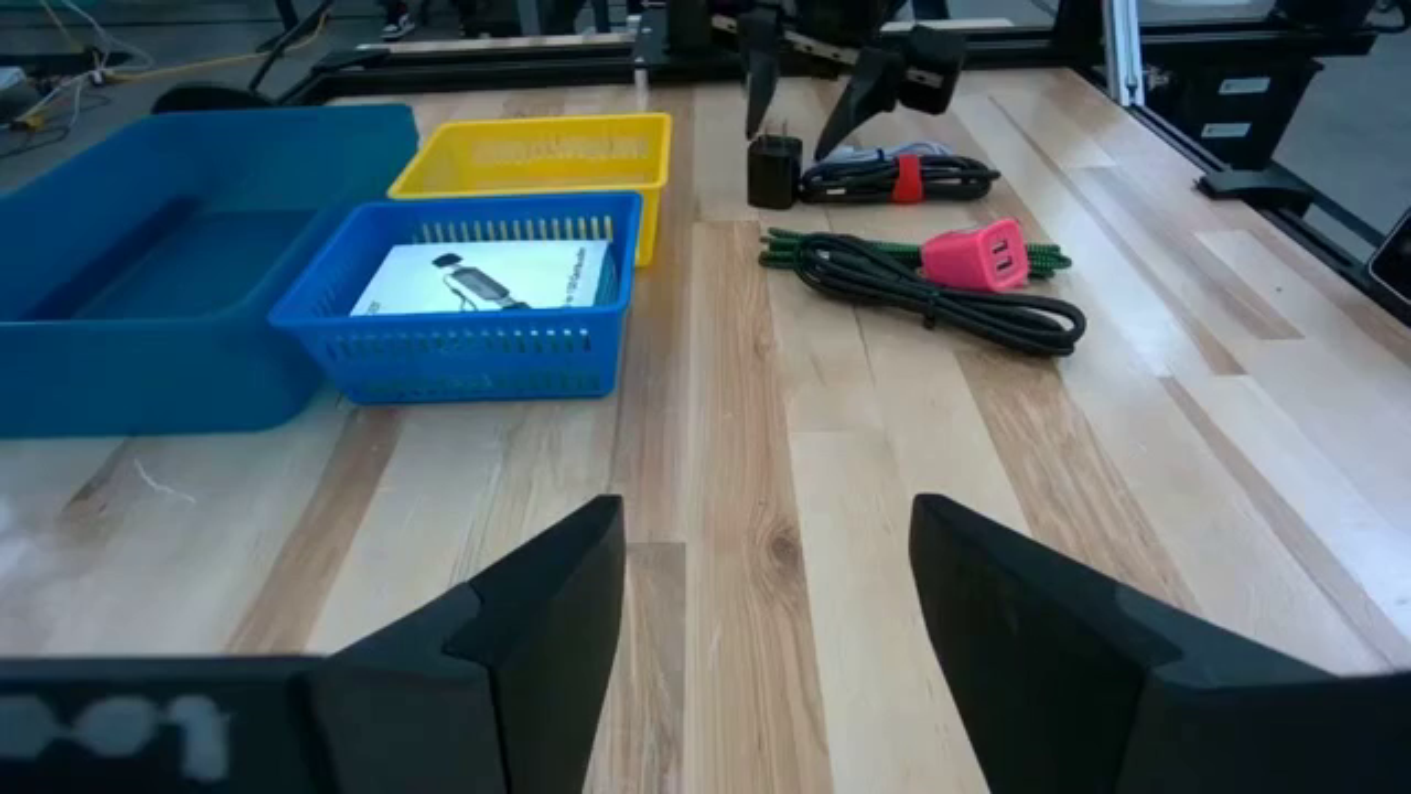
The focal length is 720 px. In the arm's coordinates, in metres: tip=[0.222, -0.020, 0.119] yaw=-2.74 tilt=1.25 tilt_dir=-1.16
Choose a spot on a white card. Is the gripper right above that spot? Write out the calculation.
White card: at (475, 287)
Spot straight below the gripper: below the image
Gap right in the image ≈ -0.128 m
Gap up in the image ≈ 0.235 m
Image right, in the arm's axes = (cos(yaw), sin(yaw)) = (cos(-2.74), sin(-2.74)) = (-0.920, -0.391)
Image up, in the arm's axes = (-sin(yaw), cos(yaw)) = (0.391, -0.920)
Move = gap right × image right + gap up × image up = -0.128 × (-0.920, -0.391) + 0.235 × (0.391, -0.920) = (0.210, -0.166) m
New position = tip + move = (0.222, -0.020) + (0.210, -0.166) = (0.432, -0.186) m
Length of the move = √(0.210² + (-0.166)²) = 0.268 m
Lined up (within 0.02 m)? 0.268 ≥ 0.02, so no
